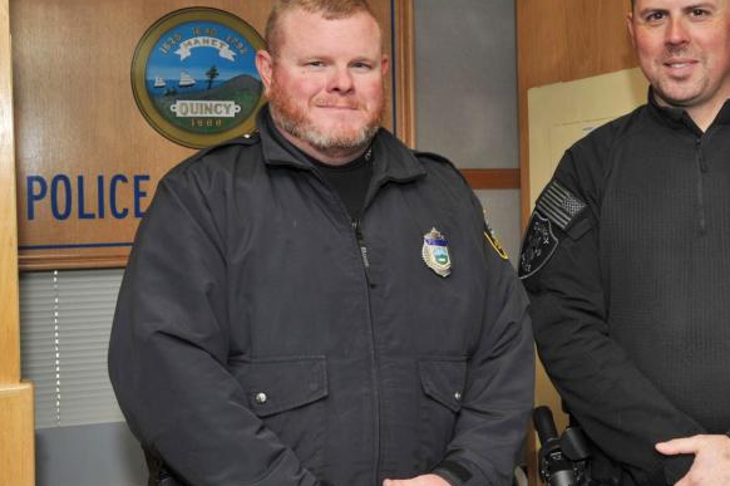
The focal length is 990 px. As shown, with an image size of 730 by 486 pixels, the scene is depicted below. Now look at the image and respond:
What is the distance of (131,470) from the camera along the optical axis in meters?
3.37

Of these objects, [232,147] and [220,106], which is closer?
[232,147]

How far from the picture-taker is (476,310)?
5.98 feet

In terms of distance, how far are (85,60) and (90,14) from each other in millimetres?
154

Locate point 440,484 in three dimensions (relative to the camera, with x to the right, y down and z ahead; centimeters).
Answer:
(13, 40, 165)

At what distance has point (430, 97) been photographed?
371cm

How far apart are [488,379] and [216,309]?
52 centimetres

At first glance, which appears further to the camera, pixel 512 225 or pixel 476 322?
pixel 512 225

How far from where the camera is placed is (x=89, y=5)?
10.7 feet

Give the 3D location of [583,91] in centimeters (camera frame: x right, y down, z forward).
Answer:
(60, -42, 273)

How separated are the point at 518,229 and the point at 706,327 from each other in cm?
205

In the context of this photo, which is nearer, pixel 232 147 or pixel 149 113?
pixel 232 147

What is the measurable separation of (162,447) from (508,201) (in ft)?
8.02

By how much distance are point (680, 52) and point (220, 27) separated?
6.33 feet

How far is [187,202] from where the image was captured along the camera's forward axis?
169 centimetres

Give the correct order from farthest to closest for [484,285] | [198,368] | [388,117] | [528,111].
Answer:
[388,117], [528,111], [484,285], [198,368]

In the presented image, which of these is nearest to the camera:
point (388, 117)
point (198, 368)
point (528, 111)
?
point (198, 368)

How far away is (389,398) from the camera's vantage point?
5.53 feet

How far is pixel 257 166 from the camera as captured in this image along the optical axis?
5.80 ft

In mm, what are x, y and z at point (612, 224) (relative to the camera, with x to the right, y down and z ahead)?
(479, -36, 1917)

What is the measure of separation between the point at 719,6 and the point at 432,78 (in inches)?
73.1

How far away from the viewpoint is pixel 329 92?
176 centimetres

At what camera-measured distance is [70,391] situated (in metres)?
3.33
